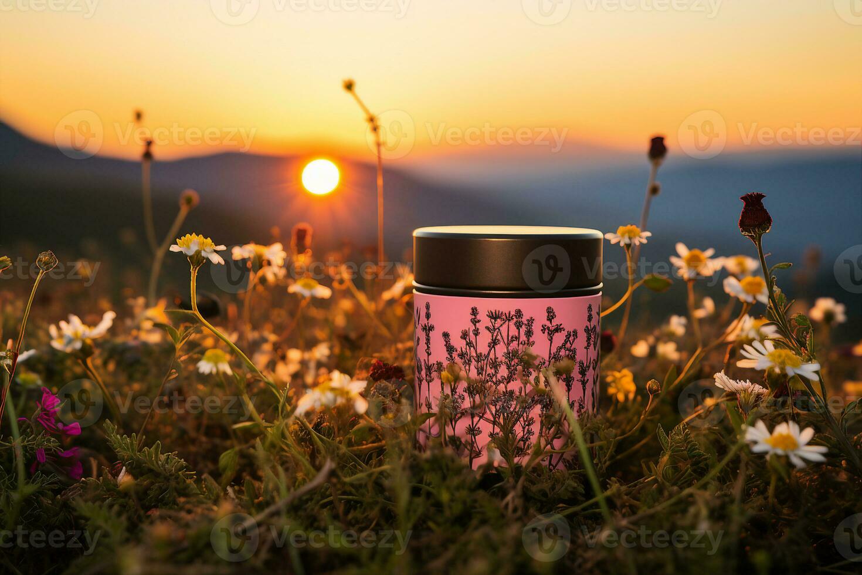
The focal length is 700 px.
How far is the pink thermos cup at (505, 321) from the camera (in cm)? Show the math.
Edges: (520, 225), (520, 463)
Physical span ≈ 9.4 cm
Span in the image = 463 - 225 = 238 px
Depth = focal length * physical span / span in the image = 700 * 9.4 / 238 = 27.6 cm
